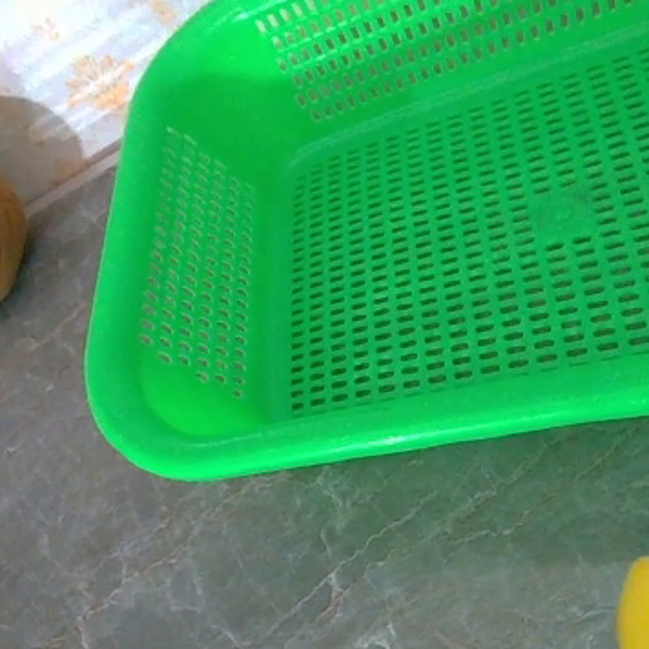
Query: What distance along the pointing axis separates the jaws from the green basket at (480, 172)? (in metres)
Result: Roughly 0.284 metres
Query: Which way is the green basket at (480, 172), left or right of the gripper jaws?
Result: Right
